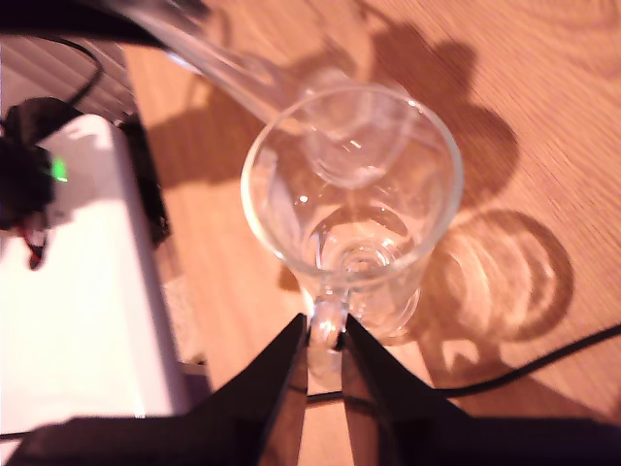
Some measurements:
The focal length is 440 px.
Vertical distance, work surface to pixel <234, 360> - 0 millimeters.
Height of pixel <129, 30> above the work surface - 142 millimeters.
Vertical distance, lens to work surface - 239 millimeters.
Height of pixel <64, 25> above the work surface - 153 millimeters.
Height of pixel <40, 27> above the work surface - 156 millimeters.
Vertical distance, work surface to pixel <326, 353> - 124 millimeters.
